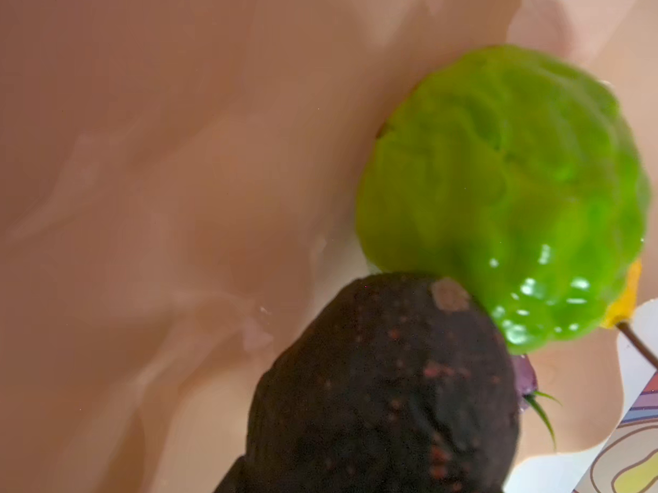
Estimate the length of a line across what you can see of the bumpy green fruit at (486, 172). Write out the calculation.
True size: about 6.3 cm
Endpoints: (393, 114), (630, 264)
Size in pixels = sqrt((630 - 393)^2 + (264 - 114)^2) = 280 px
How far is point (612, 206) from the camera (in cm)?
7.6
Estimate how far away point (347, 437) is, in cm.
6.1
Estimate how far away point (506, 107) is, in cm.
7.5
